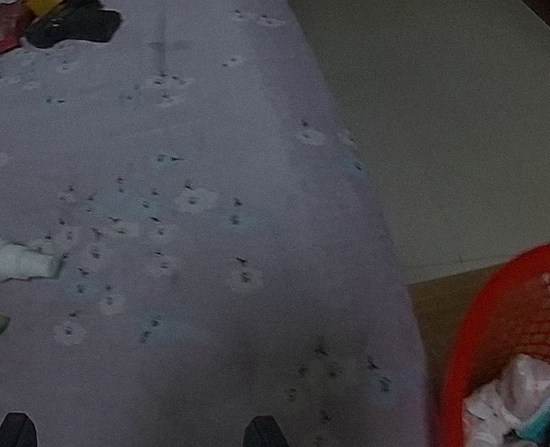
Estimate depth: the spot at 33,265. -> roughly 11.0 inches
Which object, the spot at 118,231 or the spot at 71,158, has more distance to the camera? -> the spot at 71,158
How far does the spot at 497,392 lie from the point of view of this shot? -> roughly 10.7 inches
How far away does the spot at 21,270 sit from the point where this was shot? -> roughly 11.1 inches
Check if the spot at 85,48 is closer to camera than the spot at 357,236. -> no
